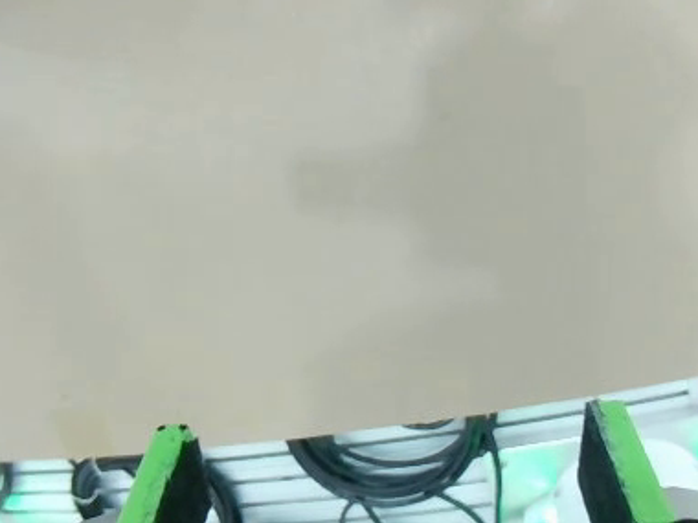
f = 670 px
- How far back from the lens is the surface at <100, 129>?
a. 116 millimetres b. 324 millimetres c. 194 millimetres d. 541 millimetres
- b. 324 millimetres
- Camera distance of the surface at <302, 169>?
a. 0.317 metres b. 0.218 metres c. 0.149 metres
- a. 0.317 metres
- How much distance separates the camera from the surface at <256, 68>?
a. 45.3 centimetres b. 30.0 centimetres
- b. 30.0 centimetres
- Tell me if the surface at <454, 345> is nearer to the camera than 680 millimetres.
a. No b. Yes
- b. Yes
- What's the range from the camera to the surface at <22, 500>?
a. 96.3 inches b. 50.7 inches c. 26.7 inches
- c. 26.7 inches
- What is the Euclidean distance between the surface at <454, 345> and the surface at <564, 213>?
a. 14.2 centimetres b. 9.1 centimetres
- b. 9.1 centimetres
